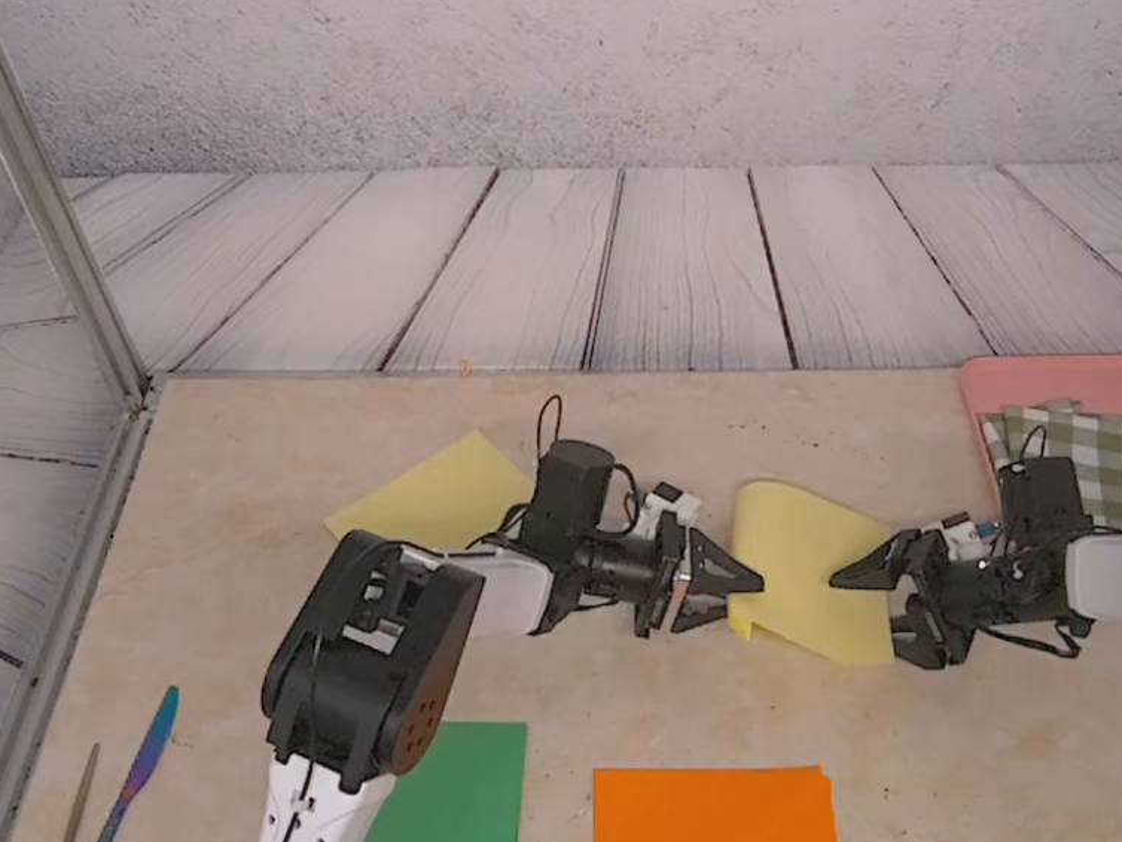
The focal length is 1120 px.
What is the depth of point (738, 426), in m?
1.193
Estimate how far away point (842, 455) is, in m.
1.168
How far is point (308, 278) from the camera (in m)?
1.178
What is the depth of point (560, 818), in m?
0.917
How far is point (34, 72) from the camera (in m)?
0.998
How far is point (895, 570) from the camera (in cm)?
94.1
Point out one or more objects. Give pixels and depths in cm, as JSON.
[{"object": "iridescent blue knife", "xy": [151, 754], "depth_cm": 94.9}]
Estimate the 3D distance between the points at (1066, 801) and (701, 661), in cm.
32.2
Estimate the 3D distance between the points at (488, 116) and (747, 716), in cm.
59.0
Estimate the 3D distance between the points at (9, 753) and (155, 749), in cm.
16.0
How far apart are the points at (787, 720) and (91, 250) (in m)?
0.824
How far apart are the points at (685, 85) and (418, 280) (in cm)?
34.8
